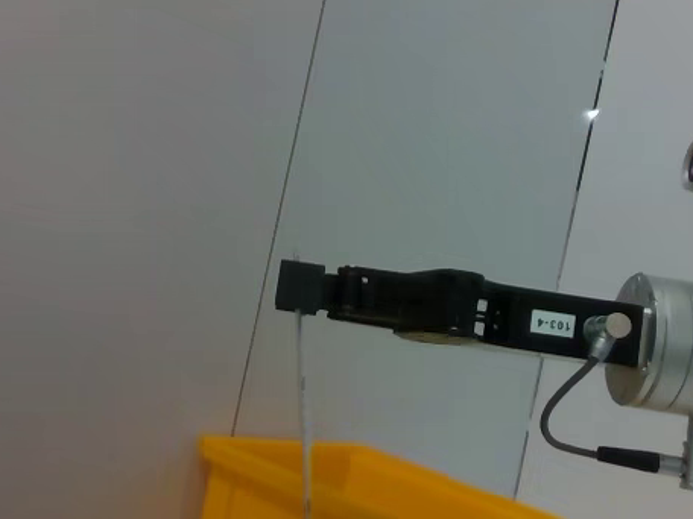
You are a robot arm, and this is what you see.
Prompt: I need to know which of the spot at (x=58, y=37) and the spot at (x=657, y=258) is farther from the camera.
Response: spot at (x=657, y=258)

Prompt: does the spot at (x=260, y=518) sit further than 79cm away from the lens
Answer yes or no.
Response: no

Prompt: between the spot at (x=421, y=141) and the spot at (x=637, y=269) which is further from camera
Response: spot at (x=637, y=269)

Prompt: Estimate the true distance between the spot at (x=421, y=141) and the spot at (x=657, y=258). I need it in cm.
Response: 29.4

